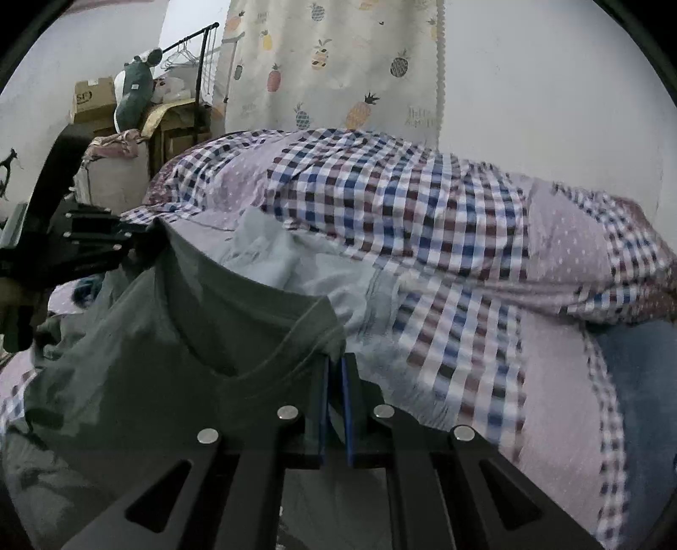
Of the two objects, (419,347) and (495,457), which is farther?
(419,347)

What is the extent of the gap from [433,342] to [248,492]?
0.389m

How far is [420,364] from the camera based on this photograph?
34.7cm

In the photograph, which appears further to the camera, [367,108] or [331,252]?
[367,108]

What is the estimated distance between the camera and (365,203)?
549 millimetres

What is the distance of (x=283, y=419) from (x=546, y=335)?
60.9cm

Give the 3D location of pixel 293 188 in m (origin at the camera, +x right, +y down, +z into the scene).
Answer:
(-0.100, -0.254, 0.591)

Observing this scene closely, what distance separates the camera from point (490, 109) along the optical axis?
2.034 feet

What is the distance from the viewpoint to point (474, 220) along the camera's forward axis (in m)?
0.476

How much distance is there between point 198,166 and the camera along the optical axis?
686 mm

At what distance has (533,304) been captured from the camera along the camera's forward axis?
1.533 ft

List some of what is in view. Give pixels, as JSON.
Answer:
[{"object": "bed", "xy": [557, 380]}, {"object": "dark green T-shirt", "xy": [139, 360]}]

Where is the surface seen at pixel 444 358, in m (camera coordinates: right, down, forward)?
(0.169, 0.101, 0.362)

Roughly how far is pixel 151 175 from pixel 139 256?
1.274 metres

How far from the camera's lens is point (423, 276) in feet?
1.727

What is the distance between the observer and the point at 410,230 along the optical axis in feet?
1.742

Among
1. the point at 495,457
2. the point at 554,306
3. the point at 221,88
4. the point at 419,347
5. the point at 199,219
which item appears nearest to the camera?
the point at 495,457

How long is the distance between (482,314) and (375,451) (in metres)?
0.500
